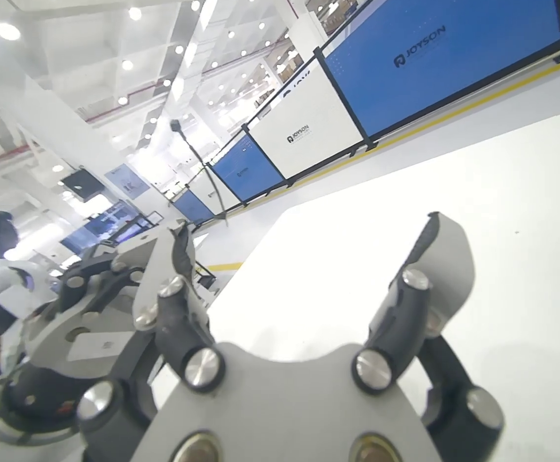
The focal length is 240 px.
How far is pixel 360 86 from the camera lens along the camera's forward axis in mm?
1961

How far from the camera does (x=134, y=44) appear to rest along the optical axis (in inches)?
235.51

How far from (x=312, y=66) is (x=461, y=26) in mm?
1170

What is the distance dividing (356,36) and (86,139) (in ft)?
16.77

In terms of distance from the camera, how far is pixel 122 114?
21.984ft

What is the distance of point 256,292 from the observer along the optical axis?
47.6 centimetres

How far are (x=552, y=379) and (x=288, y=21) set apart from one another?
34.185 ft

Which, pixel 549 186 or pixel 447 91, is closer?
pixel 549 186

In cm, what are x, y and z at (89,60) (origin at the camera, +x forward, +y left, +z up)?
(561.8, 473.7, 429.2)

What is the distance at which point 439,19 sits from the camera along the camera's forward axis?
4.627 feet

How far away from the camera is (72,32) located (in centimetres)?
494.8

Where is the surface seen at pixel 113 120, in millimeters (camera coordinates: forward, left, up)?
(6623, 4807, 3242)

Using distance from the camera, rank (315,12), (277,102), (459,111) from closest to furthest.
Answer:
(459,111)
(277,102)
(315,12)

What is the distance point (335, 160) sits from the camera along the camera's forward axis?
2.65 metres

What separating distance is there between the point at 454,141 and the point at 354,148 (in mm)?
1140

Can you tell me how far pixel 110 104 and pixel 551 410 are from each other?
30.275ft

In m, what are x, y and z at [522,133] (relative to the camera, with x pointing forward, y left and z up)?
(0.281, -0.345, 0.139)

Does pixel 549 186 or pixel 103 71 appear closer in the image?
pixel 549 186

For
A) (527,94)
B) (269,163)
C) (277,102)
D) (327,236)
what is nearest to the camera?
(327,236)

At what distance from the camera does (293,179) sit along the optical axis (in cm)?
318.0

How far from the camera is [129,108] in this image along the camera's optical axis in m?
6.80

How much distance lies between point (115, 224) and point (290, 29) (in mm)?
8477

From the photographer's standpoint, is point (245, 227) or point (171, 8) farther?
point (171, 8)
